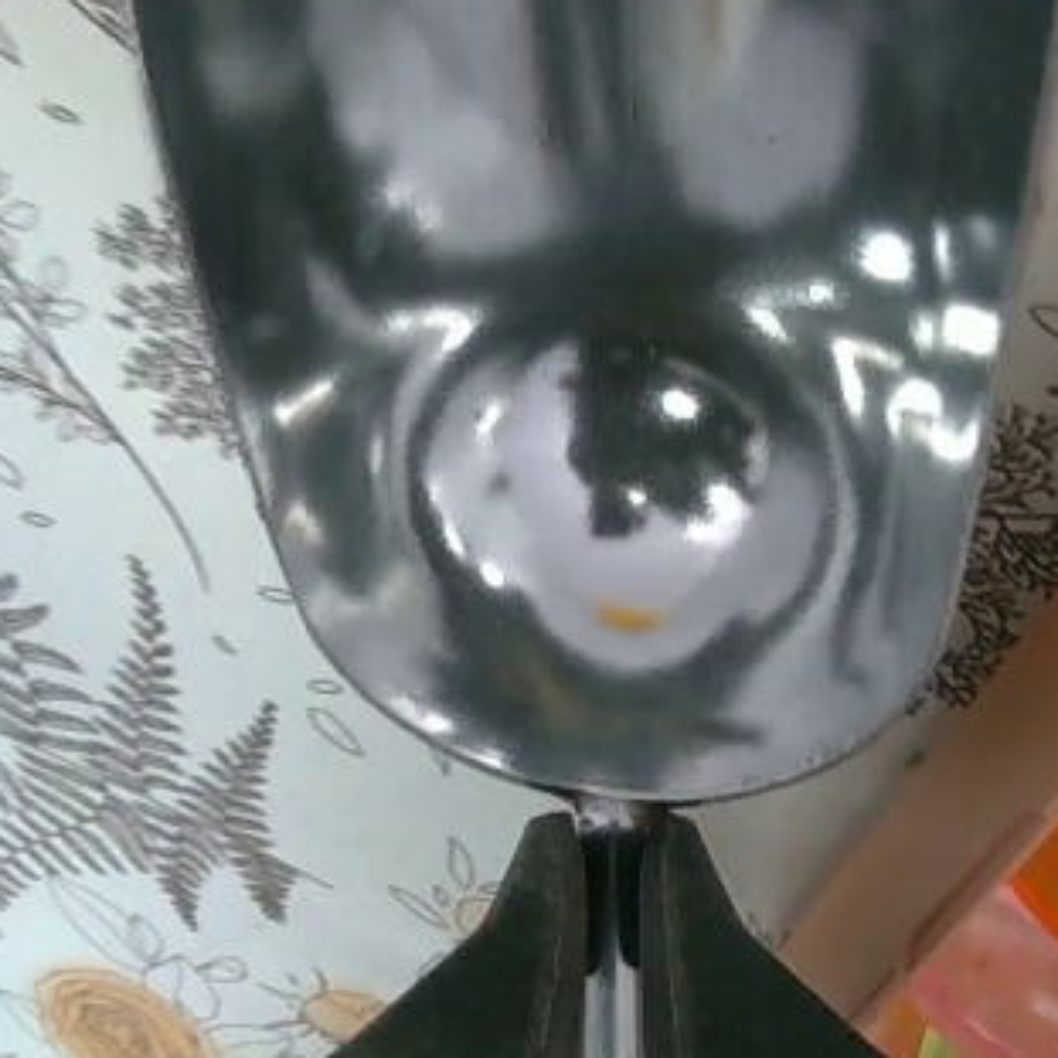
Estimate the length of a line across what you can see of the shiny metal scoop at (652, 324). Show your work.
True span: about 6.0 cm
Endpoints: (212, 324), (1001, 324)
Apparent span = 1001 - 212 = 789 px
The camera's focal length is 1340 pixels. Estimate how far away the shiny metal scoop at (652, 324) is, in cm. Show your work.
Depth = focal length * true span / apparent span = 1340 * 6.0 / 789 = 10.2 cm
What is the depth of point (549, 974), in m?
0.097
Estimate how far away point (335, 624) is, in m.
0.118
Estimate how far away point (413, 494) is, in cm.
11.2
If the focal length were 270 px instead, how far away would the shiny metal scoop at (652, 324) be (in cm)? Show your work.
Depth = focal length * true span / apparent span = 270 * 6.0 / 789 = 2.1 cm
